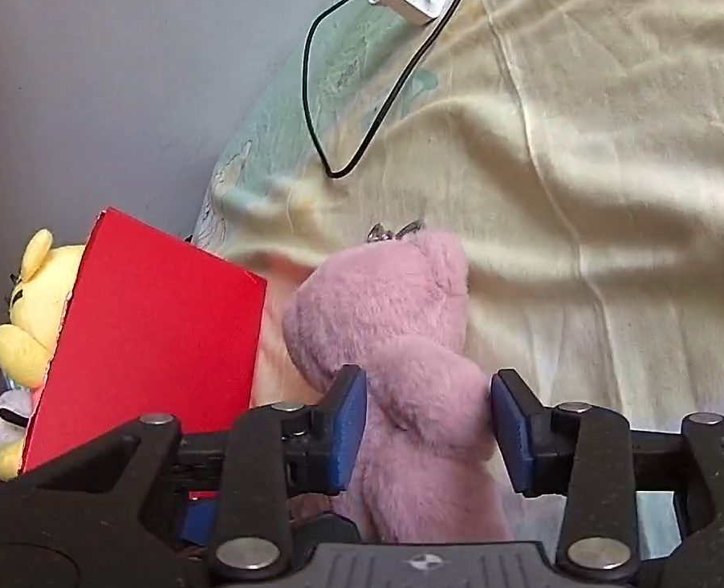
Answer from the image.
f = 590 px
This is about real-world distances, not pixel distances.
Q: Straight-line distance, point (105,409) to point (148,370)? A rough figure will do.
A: It's about 4cm.
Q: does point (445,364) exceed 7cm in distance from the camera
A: Yes.
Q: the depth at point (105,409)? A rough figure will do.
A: 31cm or so.
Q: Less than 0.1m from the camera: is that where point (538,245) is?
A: No.
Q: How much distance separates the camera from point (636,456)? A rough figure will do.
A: Somewhere near 8cm.
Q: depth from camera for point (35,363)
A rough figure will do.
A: 31cm or so.
